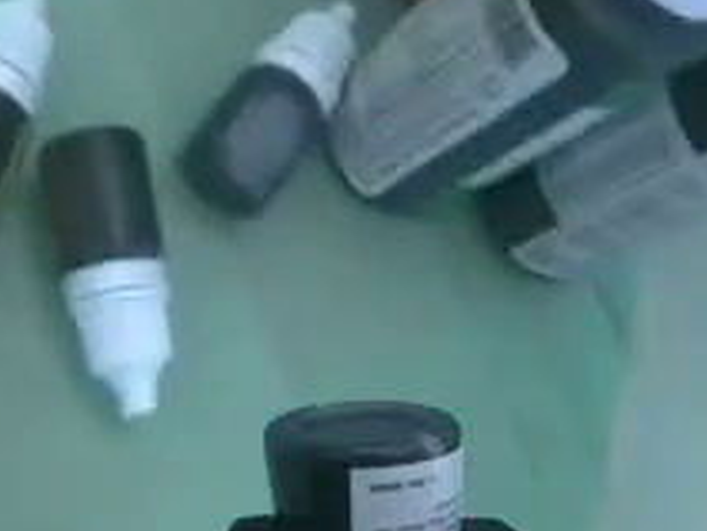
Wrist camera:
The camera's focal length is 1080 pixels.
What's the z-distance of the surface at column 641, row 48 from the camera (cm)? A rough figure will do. 16
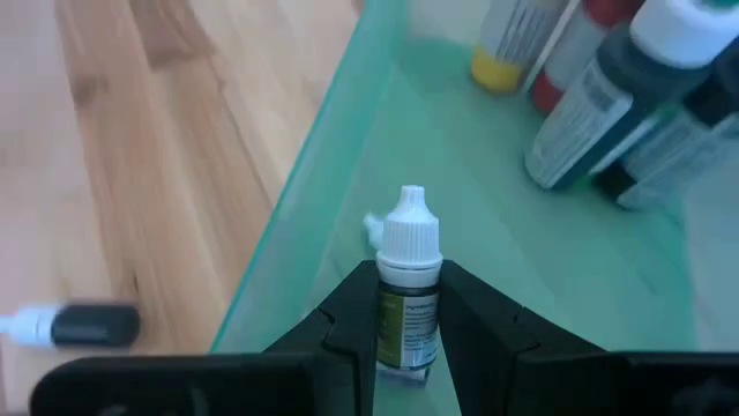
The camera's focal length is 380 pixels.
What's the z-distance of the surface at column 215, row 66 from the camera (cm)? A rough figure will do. 22
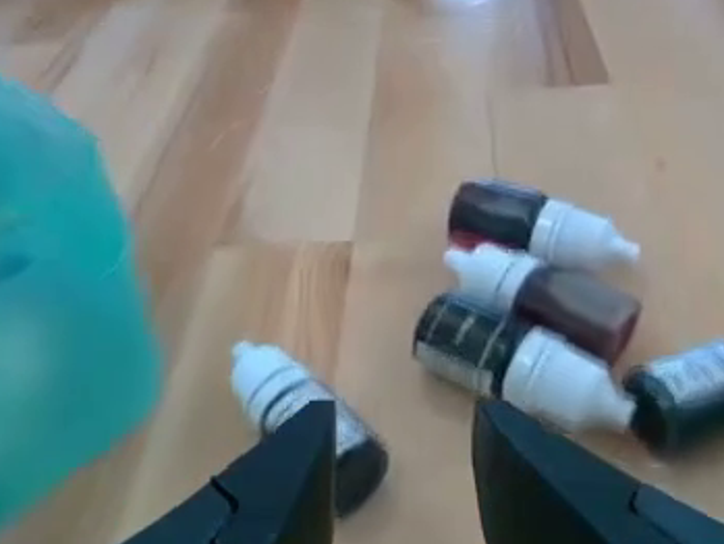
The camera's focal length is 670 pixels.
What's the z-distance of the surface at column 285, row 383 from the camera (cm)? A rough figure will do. 14
